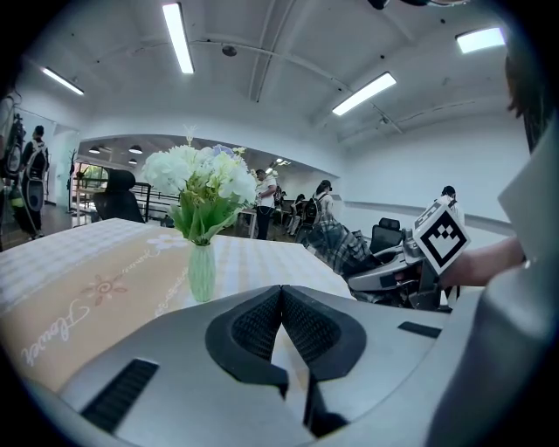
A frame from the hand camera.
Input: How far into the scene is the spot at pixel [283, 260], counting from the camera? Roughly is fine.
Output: 59 centimeters
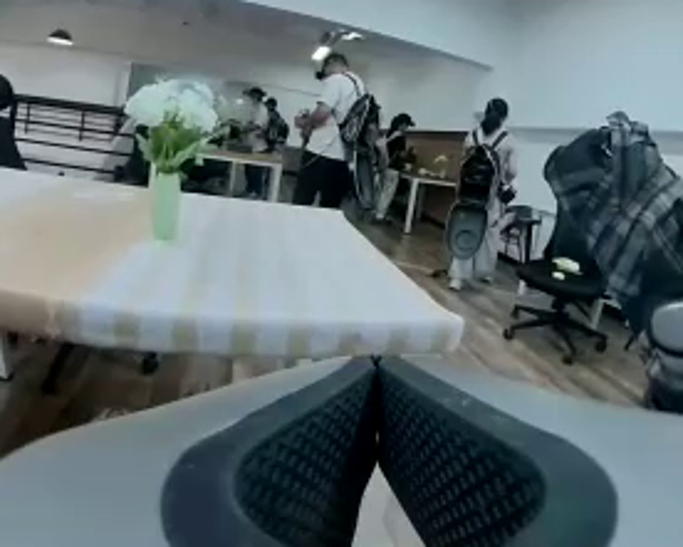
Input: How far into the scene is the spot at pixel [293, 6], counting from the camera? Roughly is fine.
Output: 313 centimeters
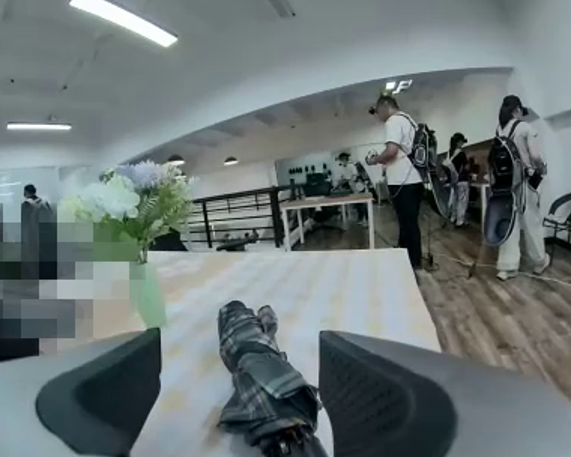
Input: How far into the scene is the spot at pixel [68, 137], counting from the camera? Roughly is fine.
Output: 376 centimeters
